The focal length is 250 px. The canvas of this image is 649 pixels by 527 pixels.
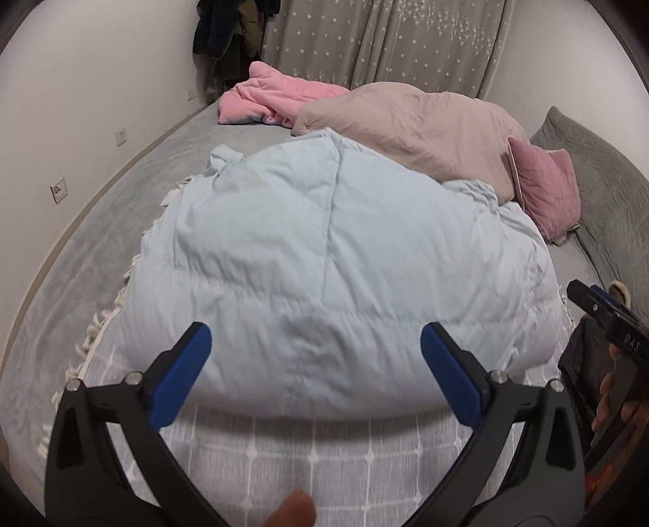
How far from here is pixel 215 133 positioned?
665 mm

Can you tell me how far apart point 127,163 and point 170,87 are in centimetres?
64.7

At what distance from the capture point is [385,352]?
176 millimetres

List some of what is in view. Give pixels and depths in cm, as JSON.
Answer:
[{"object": "grey bed", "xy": [102, 227], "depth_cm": 34.0}]

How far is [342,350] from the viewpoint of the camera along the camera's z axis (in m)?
0.175

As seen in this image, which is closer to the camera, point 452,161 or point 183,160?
point 183,160

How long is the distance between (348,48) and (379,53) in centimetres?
26.6

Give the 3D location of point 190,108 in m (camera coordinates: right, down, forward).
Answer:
(-1.004, -1.170, 1.548)

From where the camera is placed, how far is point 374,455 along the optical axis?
0.204 meters

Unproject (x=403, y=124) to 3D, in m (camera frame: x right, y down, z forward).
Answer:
(0.285, -0.430, 0.702)

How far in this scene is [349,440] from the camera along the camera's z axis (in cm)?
21.6

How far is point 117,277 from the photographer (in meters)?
0.292

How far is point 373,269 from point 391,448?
215 mm

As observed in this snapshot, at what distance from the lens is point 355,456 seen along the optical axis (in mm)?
203

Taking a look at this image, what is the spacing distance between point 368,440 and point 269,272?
220 mm

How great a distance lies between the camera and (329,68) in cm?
170.4

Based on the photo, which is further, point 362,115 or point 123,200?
point 362,115

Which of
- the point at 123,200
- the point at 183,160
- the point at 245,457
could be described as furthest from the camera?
the point at 183,160
